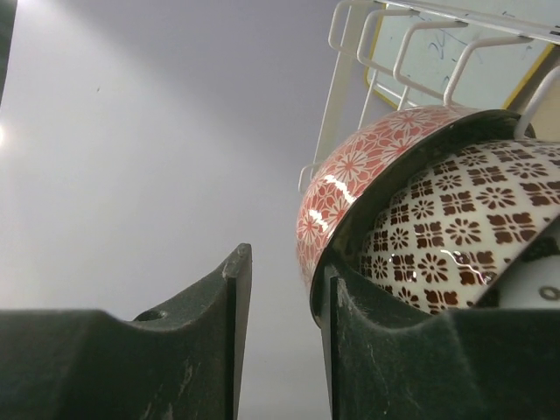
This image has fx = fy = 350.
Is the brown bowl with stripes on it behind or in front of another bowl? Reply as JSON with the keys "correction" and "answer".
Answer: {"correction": "The brown bowl has a floral check pattern, not stripes.", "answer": "It sits next to the pinkish-red bowl, on its inner side."}
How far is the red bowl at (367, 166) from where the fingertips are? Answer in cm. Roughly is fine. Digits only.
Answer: 5
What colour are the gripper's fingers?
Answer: The gripper's fingers are black.
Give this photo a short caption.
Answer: Patterned bowls in a wire rack
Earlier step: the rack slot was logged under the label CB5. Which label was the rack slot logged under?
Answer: The rack slot was logged under the label CB5.
